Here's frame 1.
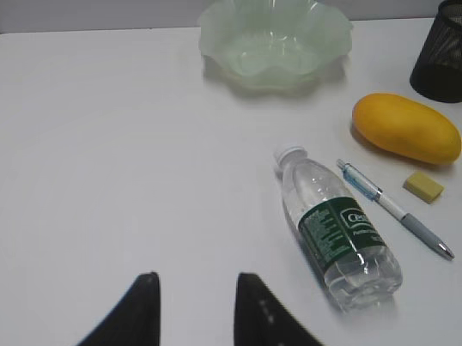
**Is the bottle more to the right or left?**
right

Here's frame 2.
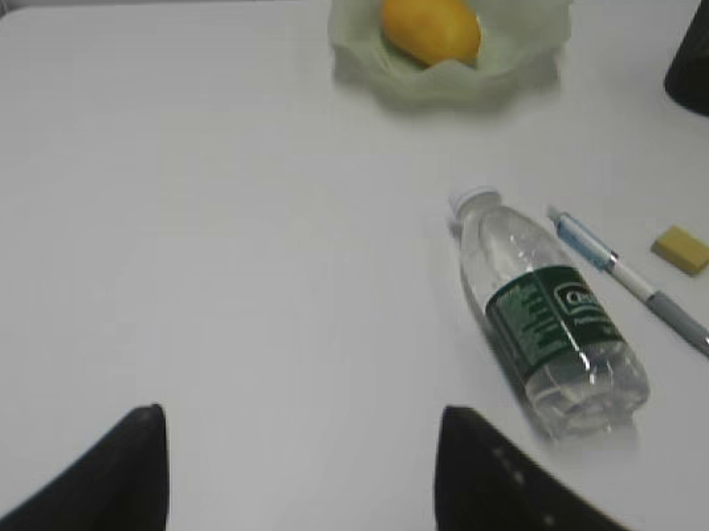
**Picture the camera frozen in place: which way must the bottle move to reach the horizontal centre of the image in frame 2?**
left

